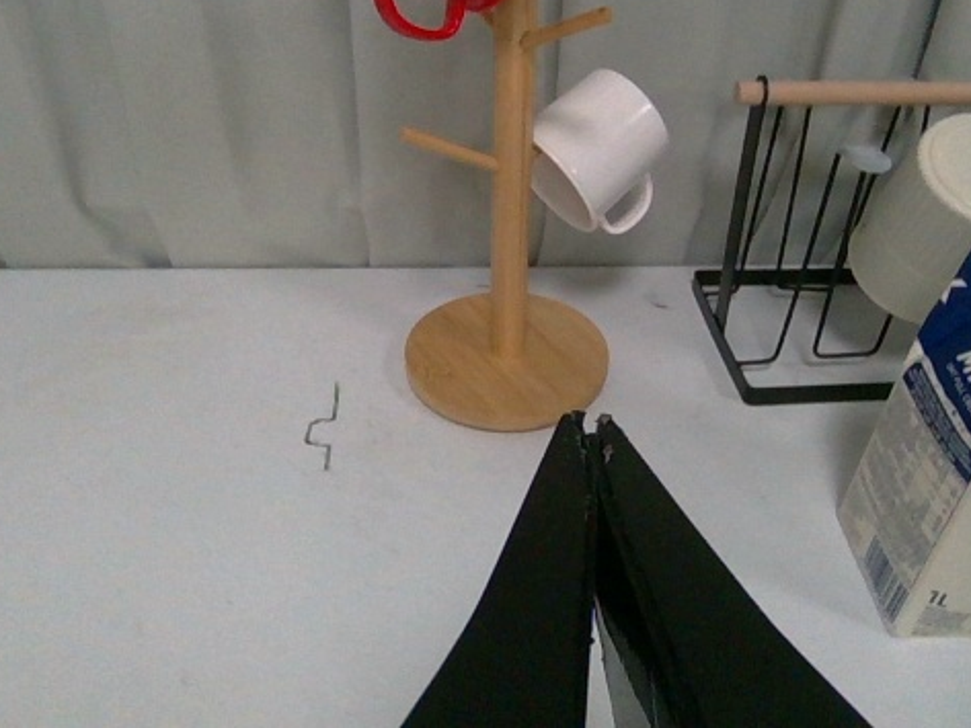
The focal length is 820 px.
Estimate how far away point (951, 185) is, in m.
0.402
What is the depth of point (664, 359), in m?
0.526
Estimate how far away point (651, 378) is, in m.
0.512
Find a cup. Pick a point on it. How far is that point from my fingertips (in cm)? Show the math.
Where the fingertips would meet: pixel (568, 421), depth: about 10.2 cm
Cup: pixel (600, 138), depth: about 44.2 cm
Ahead = object depth - fingertip depth = 44.2 - 10.2 = 34.0 cm
Right of the fingertips: about 4.7 cm
Down from the fingertips: about -8.1 cm
Total distance = sqrt(ahead^2 + right^2 + down^2) = sqrt(34.0^2 + 4.7^2 + (-8.1)^2) = 35.3 cm
